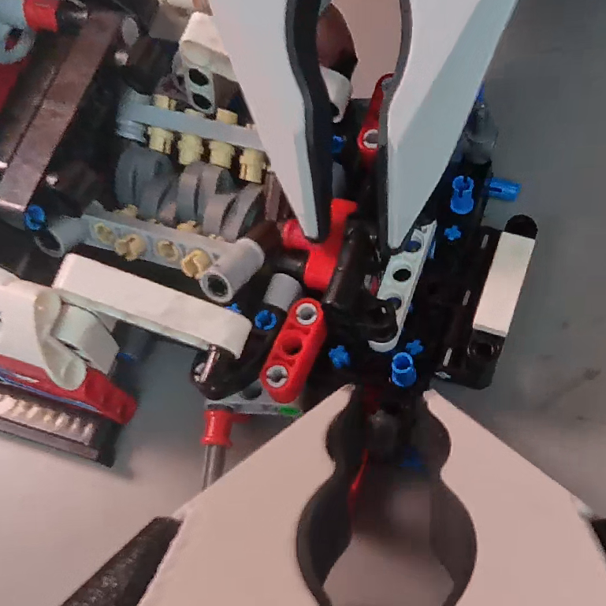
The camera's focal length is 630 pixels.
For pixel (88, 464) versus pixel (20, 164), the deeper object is pixel (88, 464).
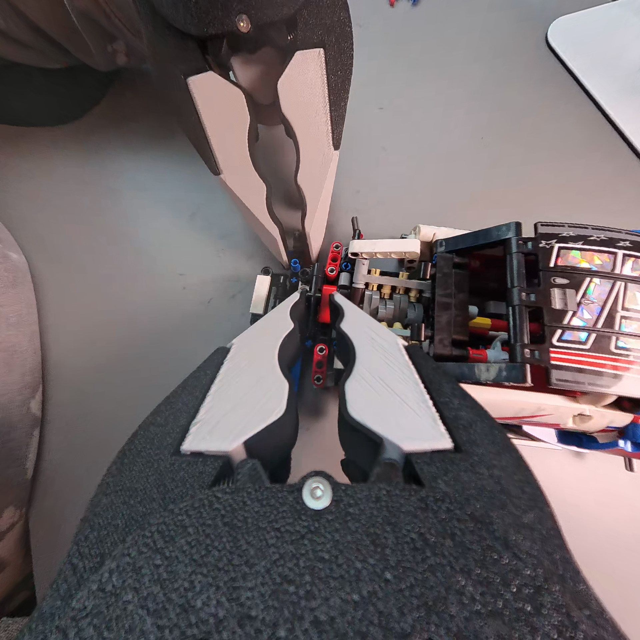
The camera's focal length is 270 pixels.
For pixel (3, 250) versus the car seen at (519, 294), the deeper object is pixel (3, 250).
